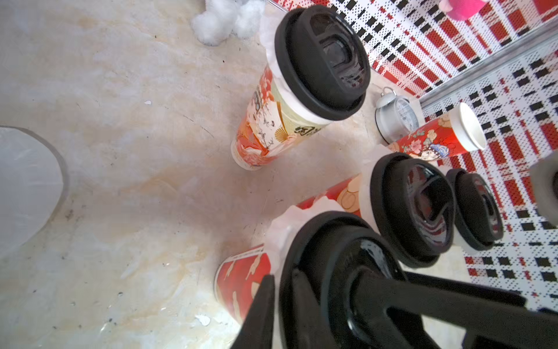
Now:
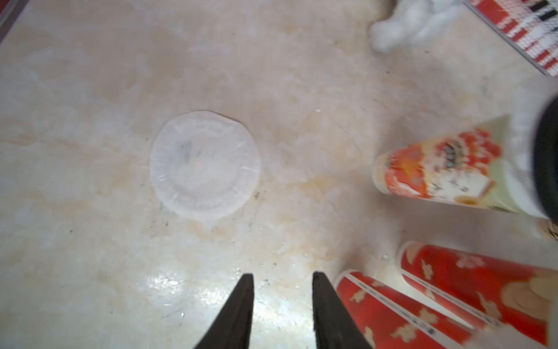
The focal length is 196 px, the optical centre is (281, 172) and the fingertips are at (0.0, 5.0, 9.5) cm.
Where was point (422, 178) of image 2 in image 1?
[252, 133]
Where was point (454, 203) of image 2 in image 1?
[283, 145]
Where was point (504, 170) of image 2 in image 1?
[277, 87]
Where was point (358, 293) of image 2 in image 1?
[230, 267]
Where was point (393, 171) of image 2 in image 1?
[239, 140]
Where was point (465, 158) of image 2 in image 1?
[261, 94]
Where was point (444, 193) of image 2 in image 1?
[268, 137]
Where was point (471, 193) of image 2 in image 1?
[277, 124]
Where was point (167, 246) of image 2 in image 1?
out of view
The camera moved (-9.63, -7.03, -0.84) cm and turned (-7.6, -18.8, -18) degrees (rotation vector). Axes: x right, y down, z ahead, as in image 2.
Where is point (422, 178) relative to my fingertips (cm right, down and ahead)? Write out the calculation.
Match in image 1: (252, 133)
Lens distortion: small
Without the rotation = (252, 133) rotated by (7.6, 18.8, 18) degrees = (335, 107)
Parallax in x = 335 − 422 = -87 px
Pixels from centre = 335 − 281 = 54 px
Depth = (focal length × move right − pixels from centre × move ahead) ÷ parallax = (196 × (-9.63) − 54 × (-0.84)) ÷ (-87) = (-1887.48 − (-45.36)) ÷ (-87) = -1842.12 ÷ (-87) = 21.2 cm
Right of the camera = (x − centre x) × depth ÷ focal length = (422 − 281) × 21.2 ÷ 196 = 15.3 cm
Down from the camera = (y − centre y) × depth ÷ focal length = (178 − 172) × 21.2 ÷ 196 = 0.6 cm
From the fingertips = (right, down, depth) − fingertips = (15.3, 0.6, 21.2) − (0.0, 5.0, 9.5) = (15.3, -4.4, 11.7) cm
Would the fingertips close on that exact spot? no
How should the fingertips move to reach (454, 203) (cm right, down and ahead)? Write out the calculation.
Match in image 1: (283, 145)
Lens distortion: small
Without the rotation = (283, 145) rotated by (7.6, 18.8, 18) degrees = (364, 128)
Parallax in x = 364 − 454 = -90 px
Pixels from centre = 364 − 281 = 83 px
Depth = (focal length × move right − pixels from centre × move ahead) ÷ parallax = (196 × (-9.63) − 83 × (-0.84)) ÷ (-90) = (-1887.48 − (-69.72)) ÷ (-90) = -1817.76 ÷ (-90) = 20.2 cm
Right of the camera ≈ 17.8 cm
Down from the camera ≈ 3.0 cm
From the fingertips = (right, down, depth) − fingertips = (17.8, 3.0, 20.2) − (0.0, 5.0, 9.5) = (17.8, -2.0, 10.7) cm
Would the fingertips close on that exact spot? no
